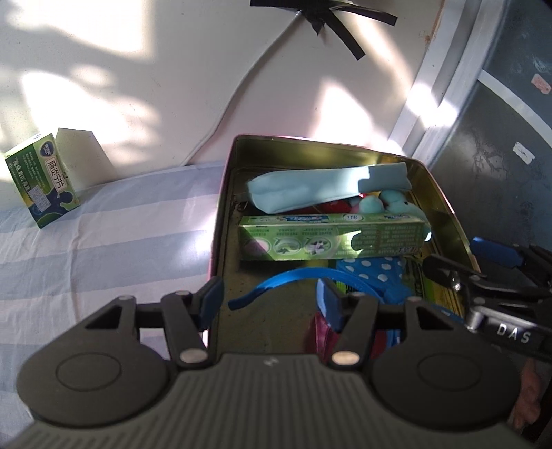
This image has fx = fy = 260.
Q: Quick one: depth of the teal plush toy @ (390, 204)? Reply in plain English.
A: By my estimate, the teal plush toy @ (390, 204) is 29.0 centimeters from the camera.
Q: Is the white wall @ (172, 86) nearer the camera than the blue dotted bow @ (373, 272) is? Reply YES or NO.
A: NO
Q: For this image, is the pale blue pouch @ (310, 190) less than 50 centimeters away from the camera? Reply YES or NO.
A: YES
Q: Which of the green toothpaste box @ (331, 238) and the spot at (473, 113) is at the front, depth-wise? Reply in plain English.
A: Weighing the green toothpaste box @ (331, 238) against the spot at (473, 113) for camera distance, the nearer is the green toothpaste box @ (331, 238).
